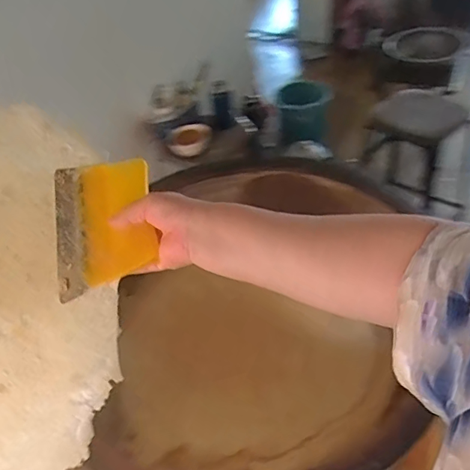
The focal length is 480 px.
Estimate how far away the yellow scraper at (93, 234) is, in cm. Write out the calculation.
Opposite edges: (75, 167), (75, 298)
Physical span ≈ 14.3 cm
Span in the image = 298 − 167 = 131 px
Distance = focal length × physical span / span in the image = 480 × 14.3 / 131 = 52.4 cm
